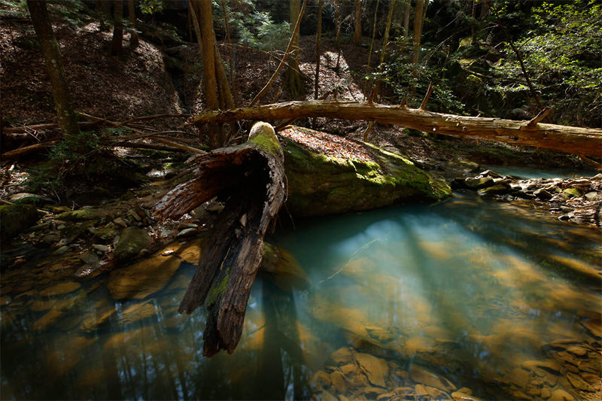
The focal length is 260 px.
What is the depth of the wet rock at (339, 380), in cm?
239.5
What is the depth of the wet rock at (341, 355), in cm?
265.0
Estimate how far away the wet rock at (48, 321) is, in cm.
296.1
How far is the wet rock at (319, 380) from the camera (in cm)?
241.6
